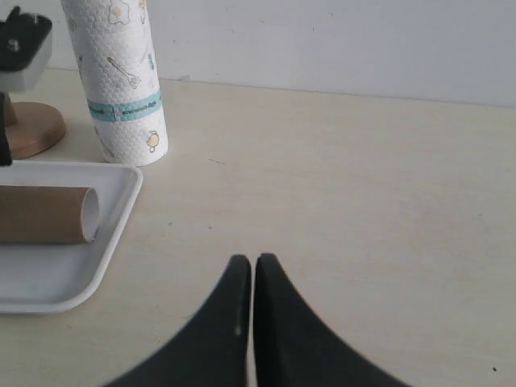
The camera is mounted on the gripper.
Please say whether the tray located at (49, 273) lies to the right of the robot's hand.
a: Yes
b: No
b
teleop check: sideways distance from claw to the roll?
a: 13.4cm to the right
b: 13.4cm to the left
b
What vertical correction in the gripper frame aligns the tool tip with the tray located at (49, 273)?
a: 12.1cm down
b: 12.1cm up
a
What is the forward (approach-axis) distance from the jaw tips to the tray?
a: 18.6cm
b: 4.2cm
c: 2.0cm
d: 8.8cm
a
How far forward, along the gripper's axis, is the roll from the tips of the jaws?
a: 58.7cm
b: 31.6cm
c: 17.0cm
b
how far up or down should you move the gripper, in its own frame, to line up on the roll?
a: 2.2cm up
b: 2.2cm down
a
